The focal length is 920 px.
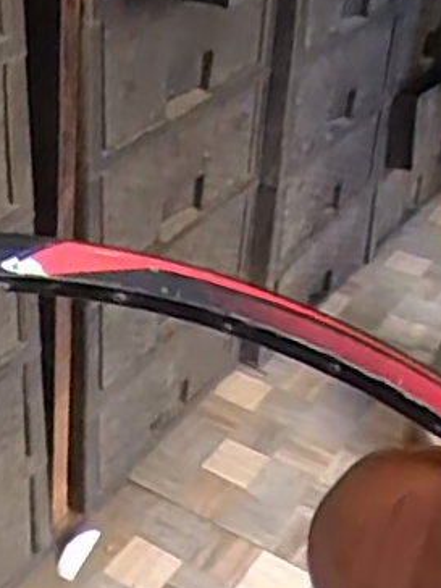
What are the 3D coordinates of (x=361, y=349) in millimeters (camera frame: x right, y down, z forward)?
(66, 26, 450)

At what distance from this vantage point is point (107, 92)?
0.84 metres

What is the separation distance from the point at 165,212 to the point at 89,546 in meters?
0.40

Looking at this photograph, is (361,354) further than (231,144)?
No

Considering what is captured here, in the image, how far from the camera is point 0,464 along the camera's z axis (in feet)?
2.97

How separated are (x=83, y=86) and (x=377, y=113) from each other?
739 mm

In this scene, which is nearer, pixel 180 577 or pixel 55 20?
pixel 55 20

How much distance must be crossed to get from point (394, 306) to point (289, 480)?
0.47m

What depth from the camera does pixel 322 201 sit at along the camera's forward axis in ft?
4.64

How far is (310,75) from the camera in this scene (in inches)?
46.52

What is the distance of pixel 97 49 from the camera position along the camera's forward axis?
0.80m

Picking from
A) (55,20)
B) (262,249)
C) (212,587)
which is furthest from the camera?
(262,249)

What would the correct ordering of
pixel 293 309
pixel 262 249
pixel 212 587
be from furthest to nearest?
pixel 262 249 → pixel 212 587 → pixel 293 309

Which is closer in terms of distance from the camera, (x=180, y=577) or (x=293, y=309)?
(x=293, y=309)

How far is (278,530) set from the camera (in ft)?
3.68

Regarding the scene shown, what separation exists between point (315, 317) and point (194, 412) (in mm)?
841

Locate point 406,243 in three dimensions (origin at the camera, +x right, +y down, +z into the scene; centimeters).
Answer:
(34.2, -9.6, 175.3)

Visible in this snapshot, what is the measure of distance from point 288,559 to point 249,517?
7.7cm

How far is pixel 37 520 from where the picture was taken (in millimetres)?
1000

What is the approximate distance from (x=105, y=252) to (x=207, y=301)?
54 mm

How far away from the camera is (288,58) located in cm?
113.4

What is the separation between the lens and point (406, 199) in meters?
1.76

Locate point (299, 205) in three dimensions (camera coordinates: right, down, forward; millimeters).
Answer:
(112, -128, 1340)
